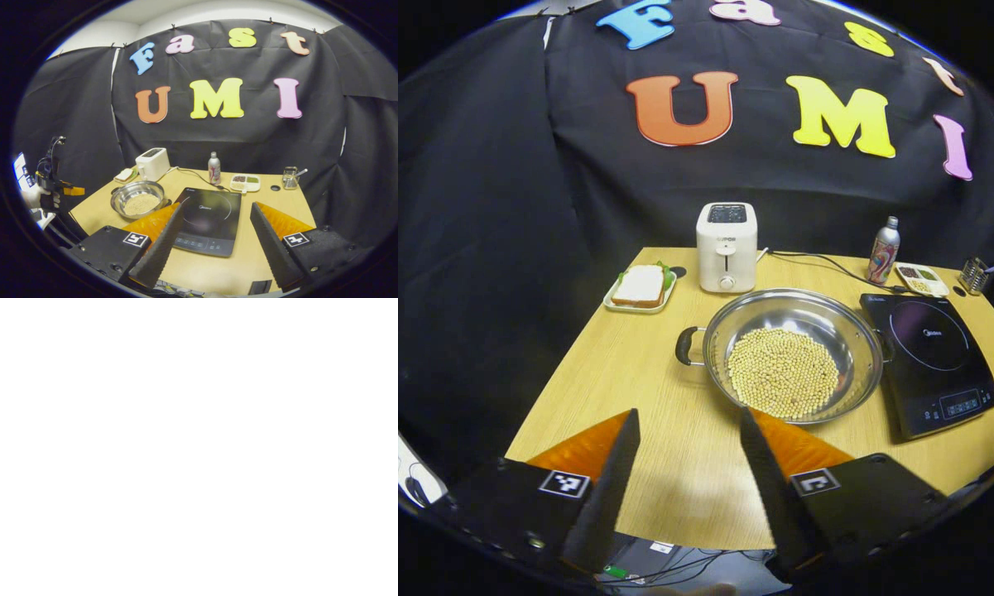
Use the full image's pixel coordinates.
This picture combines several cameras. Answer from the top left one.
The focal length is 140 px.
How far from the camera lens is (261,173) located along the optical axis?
867 millimetres

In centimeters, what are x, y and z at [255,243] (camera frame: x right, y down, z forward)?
(17.3, 35.3, 32.2)

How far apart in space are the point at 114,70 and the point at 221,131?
117.4cm

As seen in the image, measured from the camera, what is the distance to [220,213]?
460mm

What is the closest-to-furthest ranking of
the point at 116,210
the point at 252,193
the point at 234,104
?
the point at 116,210
the point at 252,193
the point at 234,104

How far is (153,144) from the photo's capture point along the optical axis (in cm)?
106.3

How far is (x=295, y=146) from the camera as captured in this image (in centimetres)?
71.9

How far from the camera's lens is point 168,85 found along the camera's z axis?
2.790ft

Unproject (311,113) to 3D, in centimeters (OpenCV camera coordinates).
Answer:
(66.9, -25.2, 60.3)

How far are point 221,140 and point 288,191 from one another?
0.532m

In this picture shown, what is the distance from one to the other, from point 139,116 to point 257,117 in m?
0.860

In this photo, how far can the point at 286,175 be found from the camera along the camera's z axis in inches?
22.59

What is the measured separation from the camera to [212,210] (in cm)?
48.0

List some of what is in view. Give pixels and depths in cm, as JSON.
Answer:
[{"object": "pot", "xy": [138, 199], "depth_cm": 60.7}, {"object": "cooktop", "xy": [208, 220], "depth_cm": 43.4}]

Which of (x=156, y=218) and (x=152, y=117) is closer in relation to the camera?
(x=156, y=218)

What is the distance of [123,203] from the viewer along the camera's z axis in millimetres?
556

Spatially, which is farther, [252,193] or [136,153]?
[136,153]

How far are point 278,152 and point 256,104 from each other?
0.371 meters
